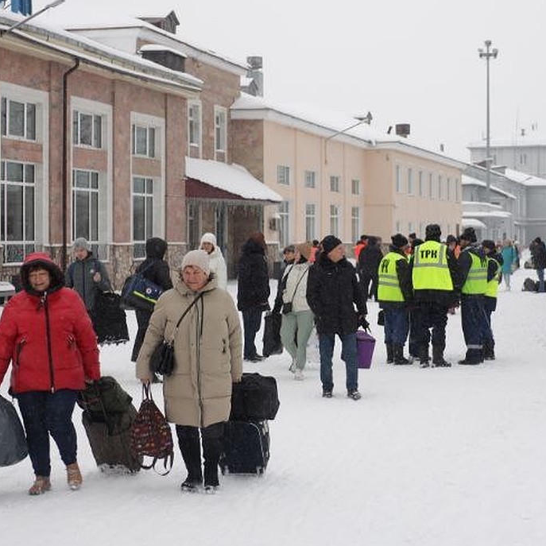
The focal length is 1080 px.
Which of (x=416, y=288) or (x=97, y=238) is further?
(x=97, y=238)

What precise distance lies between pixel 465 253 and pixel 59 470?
711 cm

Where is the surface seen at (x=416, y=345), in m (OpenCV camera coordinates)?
(1.81, 0.91, 13.59)

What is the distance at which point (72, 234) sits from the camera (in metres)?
26.7

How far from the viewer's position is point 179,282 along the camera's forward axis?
696 centimetres

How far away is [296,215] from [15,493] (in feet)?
110

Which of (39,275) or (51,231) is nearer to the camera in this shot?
(39,275)

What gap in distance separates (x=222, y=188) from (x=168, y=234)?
8.20 ft

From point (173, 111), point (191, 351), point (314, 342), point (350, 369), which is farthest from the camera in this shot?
point (173, 111)

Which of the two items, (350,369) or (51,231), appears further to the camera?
(51,231)

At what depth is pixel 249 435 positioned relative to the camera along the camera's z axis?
730 centimetres

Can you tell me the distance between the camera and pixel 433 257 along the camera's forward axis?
12872 millimetres

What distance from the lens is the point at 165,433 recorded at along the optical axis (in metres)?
7.13

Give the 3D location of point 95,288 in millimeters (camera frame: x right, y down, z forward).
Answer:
(-1815, 161, 11288)

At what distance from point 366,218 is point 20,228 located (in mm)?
26001

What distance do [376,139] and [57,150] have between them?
25194 millimetres

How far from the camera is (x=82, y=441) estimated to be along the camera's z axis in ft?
29.1

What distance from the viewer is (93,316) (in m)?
11.0

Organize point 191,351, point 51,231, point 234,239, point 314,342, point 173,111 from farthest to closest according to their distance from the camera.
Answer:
point 234,239, point 173,111, point 51,231, point 314,342, point 191,351

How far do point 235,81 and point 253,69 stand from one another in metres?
12.5

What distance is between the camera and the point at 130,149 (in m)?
29.1

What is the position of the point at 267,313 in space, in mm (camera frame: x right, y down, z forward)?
(-65, 490, 13147)

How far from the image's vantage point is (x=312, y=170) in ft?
138
